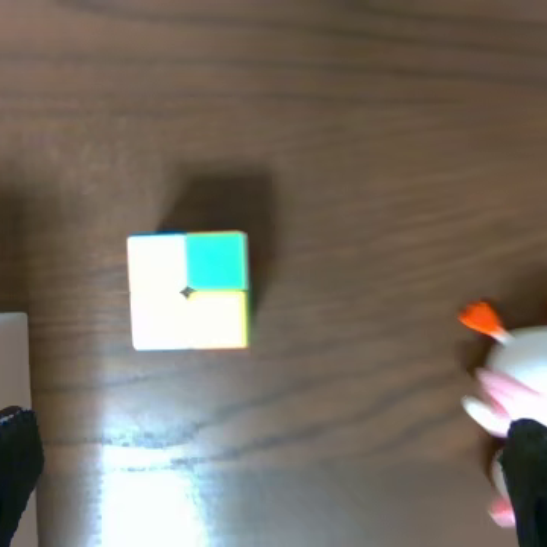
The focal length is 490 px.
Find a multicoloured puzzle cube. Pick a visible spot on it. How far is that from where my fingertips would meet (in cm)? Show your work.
Where the fingertips would meet: pixel (266, 452), depth ≈ 9.5 cm
Multicoloured puzzle cube: pixel (189, 266), depth ≈ 21.2 cm
Forward = object depth − fingertip depth = 21.2 − 9.5 = 11.7 cm
Right of the fingertips ≈ -3.3 cm
Down from the fingertips ≈ -3.7 cm
Straight-line distance = √(forward² + right² + down²) = √(11.7² + (-3.3)² + (-3.7)²) = 12.7 cm
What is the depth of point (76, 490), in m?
0.27
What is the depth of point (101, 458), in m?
0.27
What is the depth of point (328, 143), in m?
0.26
